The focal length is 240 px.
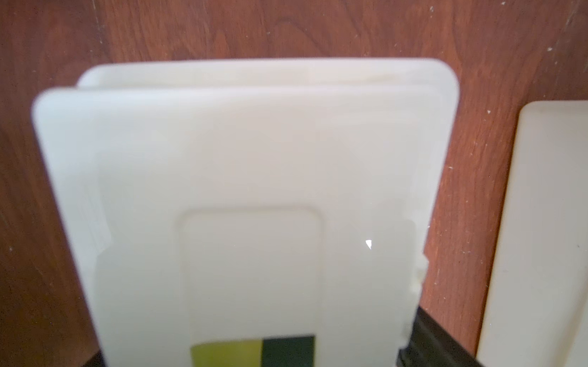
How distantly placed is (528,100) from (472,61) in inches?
1.98

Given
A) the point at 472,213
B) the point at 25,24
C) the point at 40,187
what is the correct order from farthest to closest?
the point at 472,213 → the point at 40,187 → the point at 25,24

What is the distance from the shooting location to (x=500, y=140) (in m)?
0.167

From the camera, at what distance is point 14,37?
11.9 cm

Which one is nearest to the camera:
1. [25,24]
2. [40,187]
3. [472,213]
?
[25,24]

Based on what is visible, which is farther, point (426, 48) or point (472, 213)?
point (472, 213)

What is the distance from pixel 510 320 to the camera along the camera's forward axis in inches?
7.27

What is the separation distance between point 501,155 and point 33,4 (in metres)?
0.295

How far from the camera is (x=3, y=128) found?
0.428 ft

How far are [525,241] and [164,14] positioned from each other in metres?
0.259

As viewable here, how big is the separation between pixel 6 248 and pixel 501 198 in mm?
340

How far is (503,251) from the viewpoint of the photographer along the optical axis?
0.588ft

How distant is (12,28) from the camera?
0.118 meters

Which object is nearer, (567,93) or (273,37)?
(273,37)

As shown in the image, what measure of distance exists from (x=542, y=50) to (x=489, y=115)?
0.154ft

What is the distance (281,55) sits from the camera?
137mm

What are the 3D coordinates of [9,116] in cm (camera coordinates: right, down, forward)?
(-16.3, -3.6, 12.9)

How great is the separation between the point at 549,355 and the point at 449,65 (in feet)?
0.600

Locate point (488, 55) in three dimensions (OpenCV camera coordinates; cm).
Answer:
(12.2, -7.6, 15.0)

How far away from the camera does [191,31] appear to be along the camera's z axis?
0.128 metres

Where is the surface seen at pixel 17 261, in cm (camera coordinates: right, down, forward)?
(-18.3, 4.8, 15.4)

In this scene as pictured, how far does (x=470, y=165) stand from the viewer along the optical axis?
0.170 meters

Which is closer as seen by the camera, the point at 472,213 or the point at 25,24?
the point at 25,24
